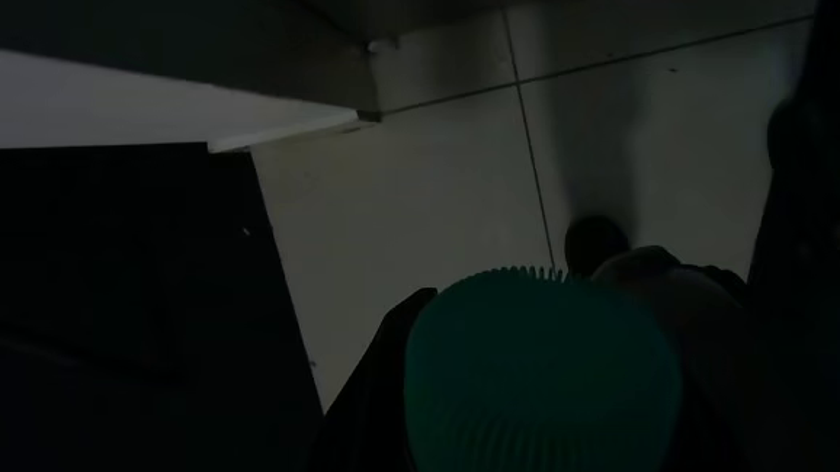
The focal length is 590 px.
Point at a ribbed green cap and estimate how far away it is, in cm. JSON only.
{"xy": [544, 379], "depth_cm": 6.6}
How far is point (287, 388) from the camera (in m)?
0.73
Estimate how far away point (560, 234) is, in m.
0.66
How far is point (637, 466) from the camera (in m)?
0.07
